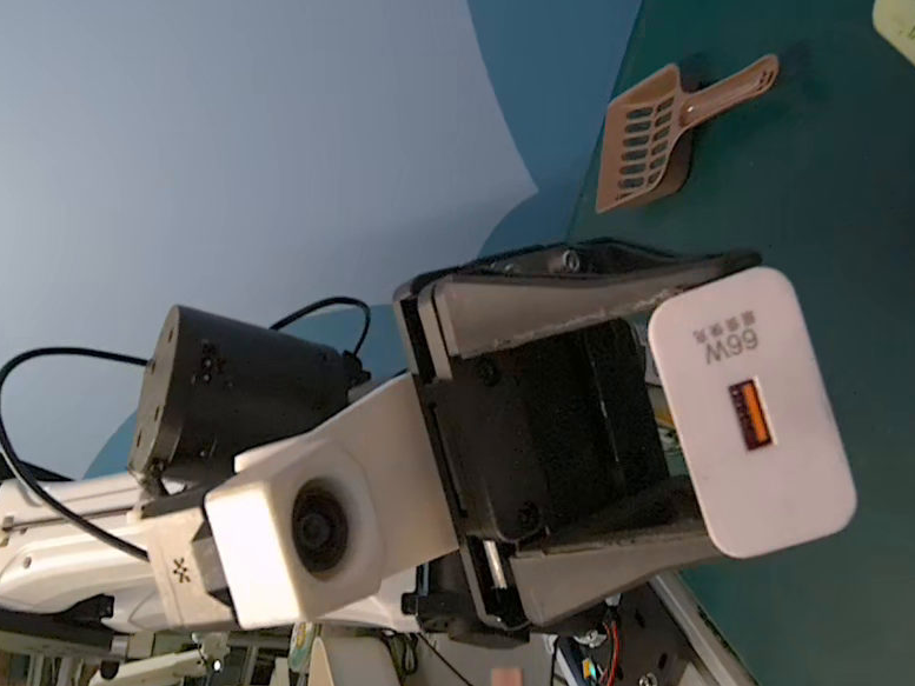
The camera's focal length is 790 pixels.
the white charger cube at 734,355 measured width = 2.6 cm.
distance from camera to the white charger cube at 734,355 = 14.0 cm.
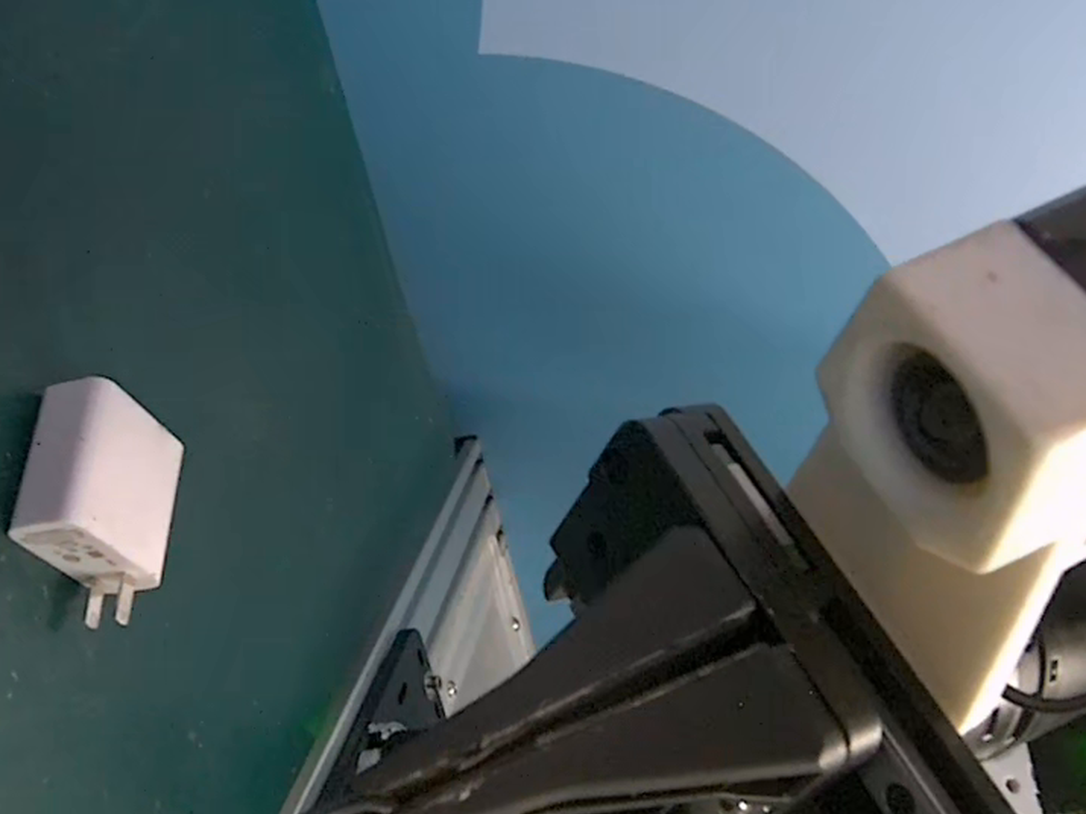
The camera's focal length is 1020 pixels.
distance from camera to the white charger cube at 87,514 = 31.0 cm.
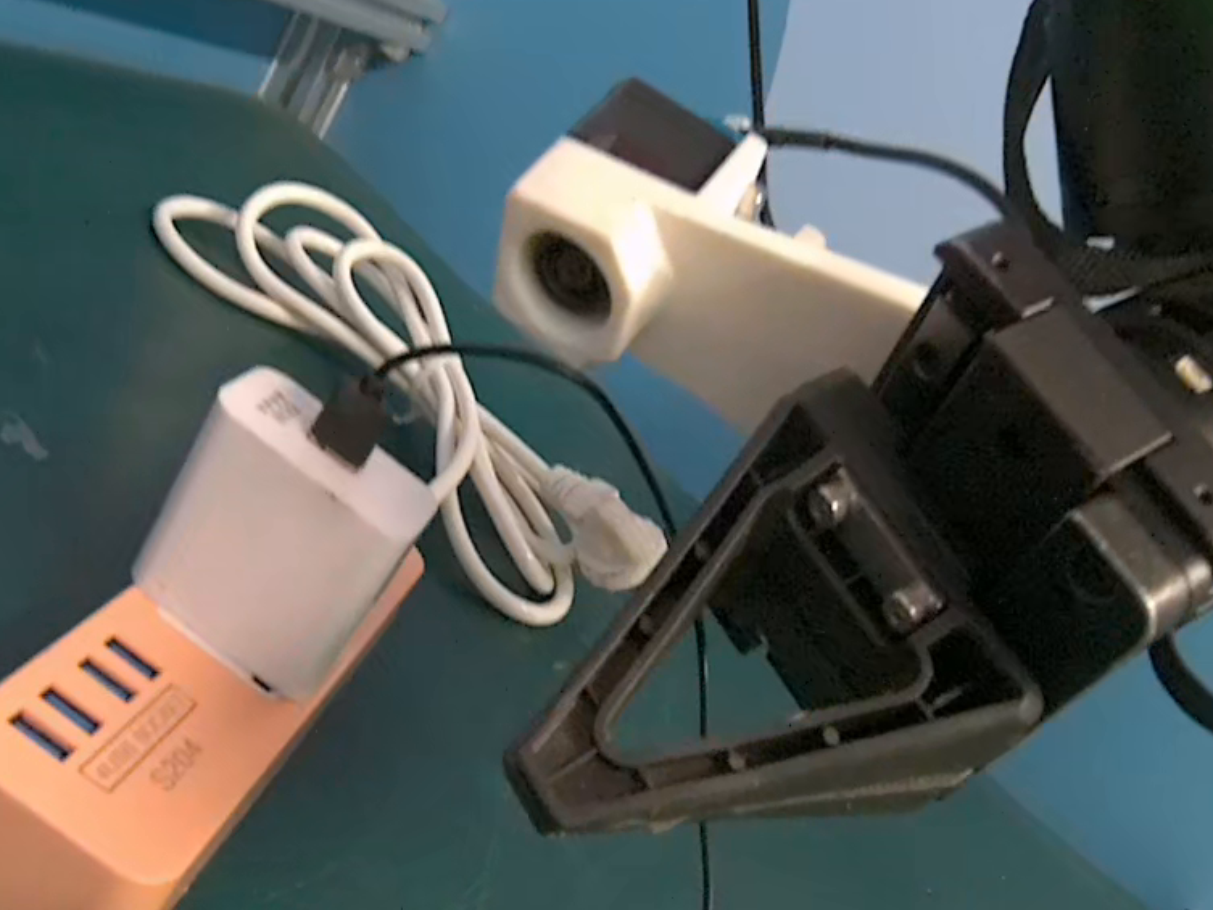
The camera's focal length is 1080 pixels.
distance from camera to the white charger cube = 22.8 cm.
